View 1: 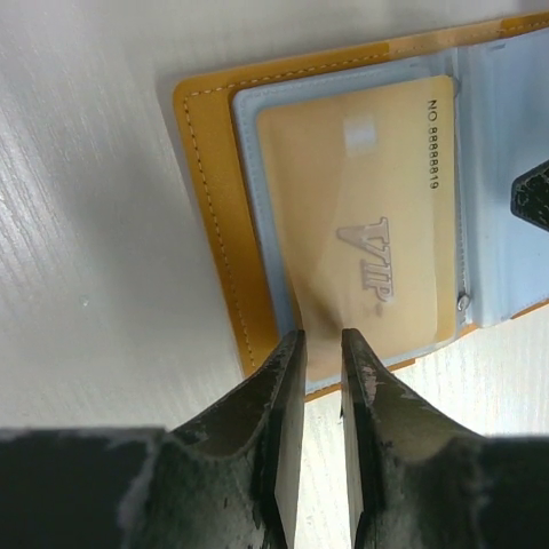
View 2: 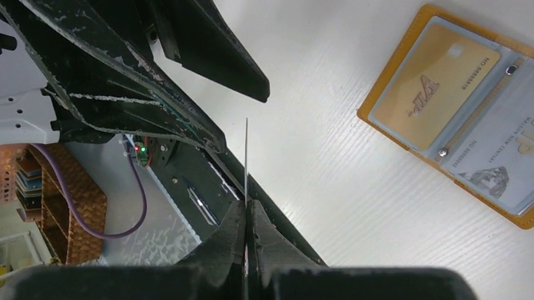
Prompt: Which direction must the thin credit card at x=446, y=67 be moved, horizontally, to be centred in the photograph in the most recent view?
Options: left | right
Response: left

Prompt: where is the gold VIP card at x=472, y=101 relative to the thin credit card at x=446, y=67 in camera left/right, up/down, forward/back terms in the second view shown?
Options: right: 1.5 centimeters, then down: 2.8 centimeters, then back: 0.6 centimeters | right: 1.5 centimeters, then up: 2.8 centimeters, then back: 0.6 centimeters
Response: right: 1.5 centimeters, then down: 2.8 centimeters, then back: 0.6 centimeters

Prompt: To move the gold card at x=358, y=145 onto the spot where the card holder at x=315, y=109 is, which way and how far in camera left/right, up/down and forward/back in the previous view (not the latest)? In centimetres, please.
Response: Left: 1.2 centimeters, then up: 0.8 centimeters, then back: 0.8 centimeters.

